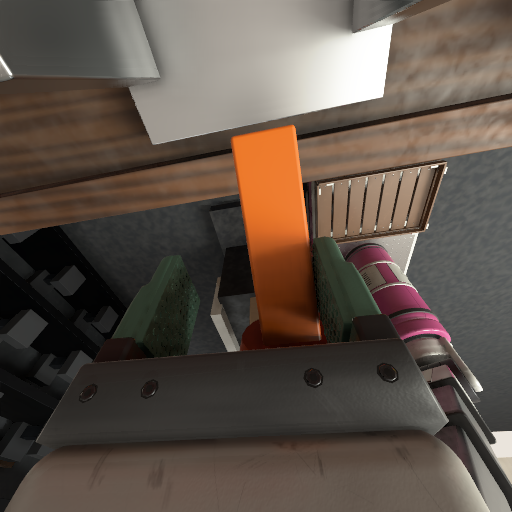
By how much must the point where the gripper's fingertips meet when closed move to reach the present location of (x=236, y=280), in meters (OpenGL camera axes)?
(-0.094, -0.113, -1.001)

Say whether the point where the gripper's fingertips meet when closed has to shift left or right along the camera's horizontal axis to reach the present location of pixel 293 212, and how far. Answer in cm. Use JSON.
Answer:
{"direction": "right", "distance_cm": 2.2}

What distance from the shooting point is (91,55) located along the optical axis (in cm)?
14.4

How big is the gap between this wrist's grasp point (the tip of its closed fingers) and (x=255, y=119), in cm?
22.0

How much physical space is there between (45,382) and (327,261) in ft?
6.273

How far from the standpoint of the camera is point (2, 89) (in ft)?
0.369

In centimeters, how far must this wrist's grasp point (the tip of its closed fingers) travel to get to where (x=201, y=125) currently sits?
22.7

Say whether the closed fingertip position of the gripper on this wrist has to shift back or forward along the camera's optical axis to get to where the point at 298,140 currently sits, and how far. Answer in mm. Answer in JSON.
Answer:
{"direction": "forward", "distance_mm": 170}

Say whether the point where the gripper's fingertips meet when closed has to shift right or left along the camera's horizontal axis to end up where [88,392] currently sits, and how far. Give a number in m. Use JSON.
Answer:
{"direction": "left", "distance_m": 0.043}

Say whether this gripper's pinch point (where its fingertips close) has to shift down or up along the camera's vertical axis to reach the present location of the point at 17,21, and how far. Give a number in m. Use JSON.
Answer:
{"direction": "up", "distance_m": 0.114}

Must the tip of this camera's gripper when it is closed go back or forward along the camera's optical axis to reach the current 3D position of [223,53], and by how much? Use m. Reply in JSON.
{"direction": "forward", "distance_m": 0.102}

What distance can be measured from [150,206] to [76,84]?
0.716 ft

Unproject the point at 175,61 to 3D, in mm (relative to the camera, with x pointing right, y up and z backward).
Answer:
(-84, 203, -237)

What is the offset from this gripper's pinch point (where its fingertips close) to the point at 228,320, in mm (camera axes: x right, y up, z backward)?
(-138, -322, -1034)

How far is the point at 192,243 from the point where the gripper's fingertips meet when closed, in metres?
1.441

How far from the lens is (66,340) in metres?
1.319

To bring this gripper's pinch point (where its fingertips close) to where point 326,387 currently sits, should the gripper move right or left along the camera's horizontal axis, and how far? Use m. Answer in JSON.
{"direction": "right", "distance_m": 0.020}

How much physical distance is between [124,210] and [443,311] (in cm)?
247.0

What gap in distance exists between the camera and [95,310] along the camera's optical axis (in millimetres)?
1681

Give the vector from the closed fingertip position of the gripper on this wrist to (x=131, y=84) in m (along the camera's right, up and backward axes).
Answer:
(-0.122, 0.182, -0.097)
